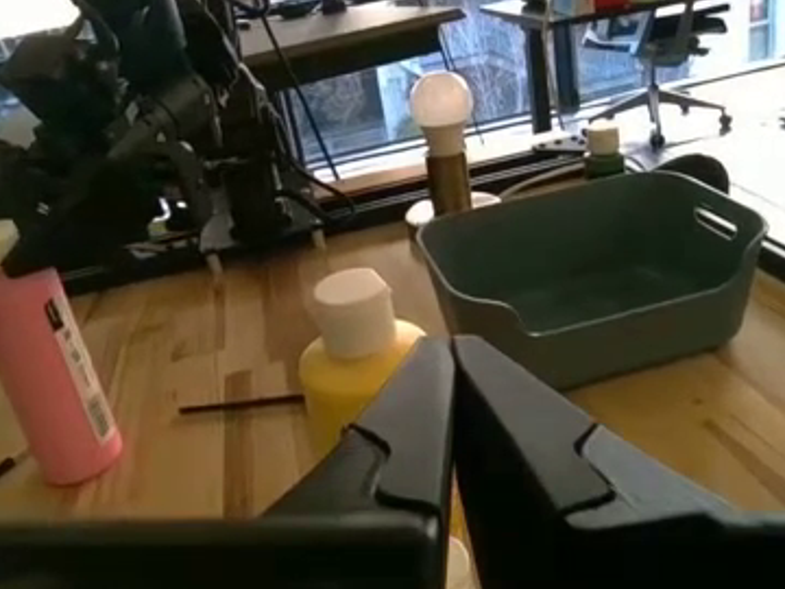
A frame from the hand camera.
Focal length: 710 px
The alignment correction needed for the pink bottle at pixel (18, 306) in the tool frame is 0.22 meters to the left and 0.12 meters down.
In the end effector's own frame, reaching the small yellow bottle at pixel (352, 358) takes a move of 0.03 meters to the left, 0.07 meters down and 0.12 meters forward.
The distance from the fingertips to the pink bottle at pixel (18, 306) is 0.35 meters.
